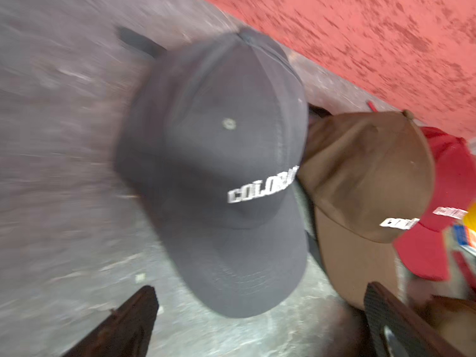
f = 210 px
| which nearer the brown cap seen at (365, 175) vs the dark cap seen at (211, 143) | the dark cap |
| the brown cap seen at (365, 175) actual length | 22.0cm |
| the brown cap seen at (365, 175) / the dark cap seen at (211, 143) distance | 16.6cm |
